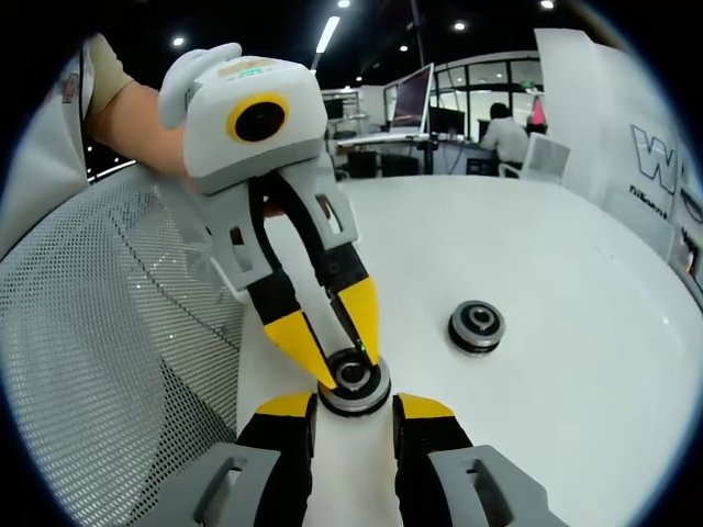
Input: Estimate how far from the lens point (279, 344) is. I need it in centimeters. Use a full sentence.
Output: The distance from the camera to point (279, 344) is 10.6 centimeters.
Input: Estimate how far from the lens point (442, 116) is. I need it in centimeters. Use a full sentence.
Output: The distance from the camera to point (442, 116) is 179.5 centimeters.
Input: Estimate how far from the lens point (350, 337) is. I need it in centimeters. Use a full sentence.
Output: The distance from the camera to point (350, 337) is 13.0 centimeters.
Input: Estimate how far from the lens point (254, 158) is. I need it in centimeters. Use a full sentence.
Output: The distance from the camera to point (254, 158) is 9.8 centimeters.
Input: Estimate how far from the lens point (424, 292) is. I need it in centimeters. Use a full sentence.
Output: The distance from the camera to point (424, 292) is 20.3 centimeters.
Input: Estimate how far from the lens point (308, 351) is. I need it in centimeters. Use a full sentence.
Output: The distance from the camera to point (308, 351) is 10.9 centimeters.
